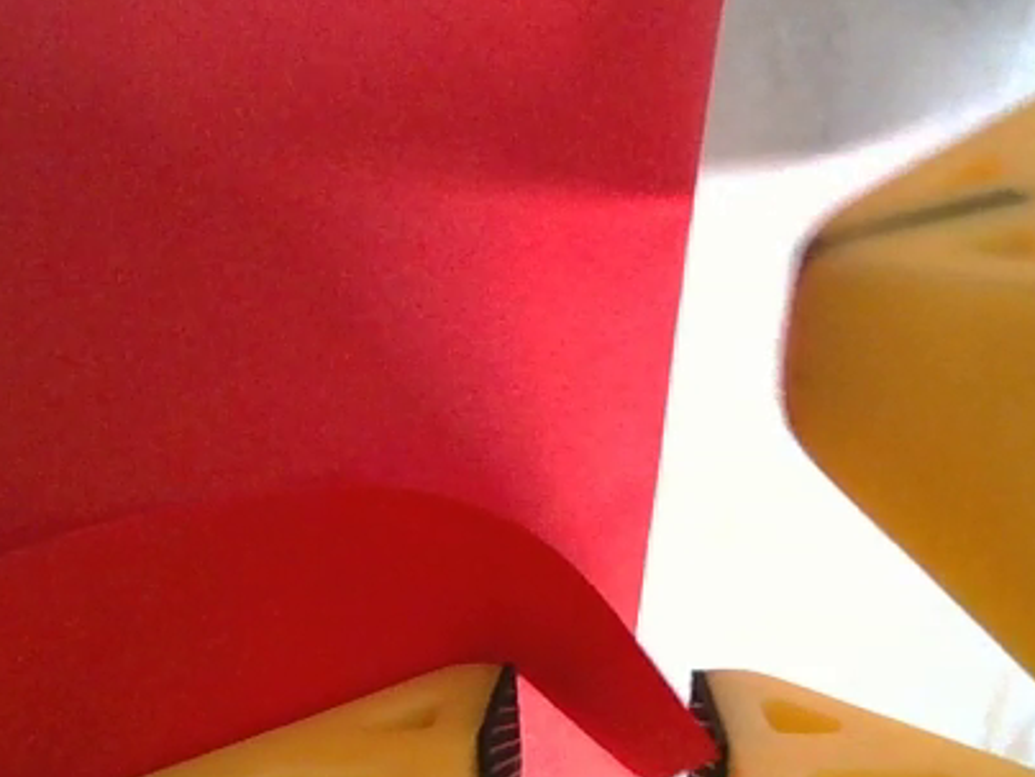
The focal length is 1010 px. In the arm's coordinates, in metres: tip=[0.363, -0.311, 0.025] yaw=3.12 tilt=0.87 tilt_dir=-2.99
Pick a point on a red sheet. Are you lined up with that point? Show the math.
Red sheet: pixel (249, 70)
Going straight down, the gripper lands at: (604, 715)
Error right in the image ~ -0.025 m
Error up in the image ~ 0.058 m
Image right, in the arm's axes = (cos(yaw), sin(yaw)) = (cos(3.12), sin(3.12)) = (-1.000, 0.022)
Image up, in the arm's axes = (-sin(yaw), cos(yaw)) = (-0.022, -1.000)
Move = error right * image right + error up * image up = -0.025 * (-1.000, 0.022) + 0.058 * (-0.022, -1.000) = (0.024, -0.059) m
Goal = tip + move = (0.363, -0.311) + (0.024, -0.059) = (0.387, -0.370) m
Distance to move = sqrt(0.024**2 + (-0.059)**2) = 0.064 m
Lined up (within 0.02 m)? 0.064 >= 0.02, so no
